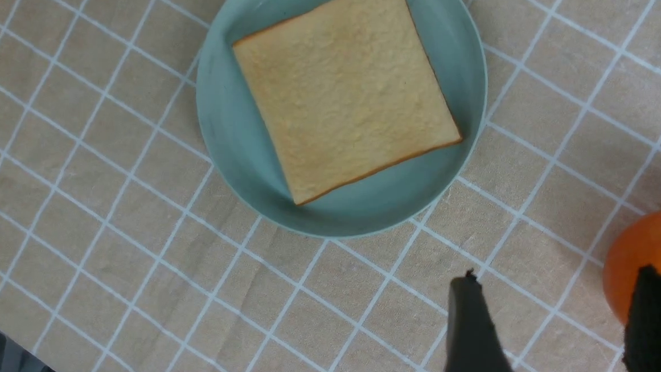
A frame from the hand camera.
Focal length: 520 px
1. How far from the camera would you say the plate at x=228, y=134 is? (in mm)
Estimated at 351 mm.
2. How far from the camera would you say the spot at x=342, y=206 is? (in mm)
Estimated at 347 mm.
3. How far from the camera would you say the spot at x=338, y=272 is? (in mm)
Estimated at 354 mm.
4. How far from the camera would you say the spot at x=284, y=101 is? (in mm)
Estimated at 331 mm.
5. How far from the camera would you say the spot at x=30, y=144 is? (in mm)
Estimated at 393 mm.
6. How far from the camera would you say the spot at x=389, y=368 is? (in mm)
Estimated at 347 mm.
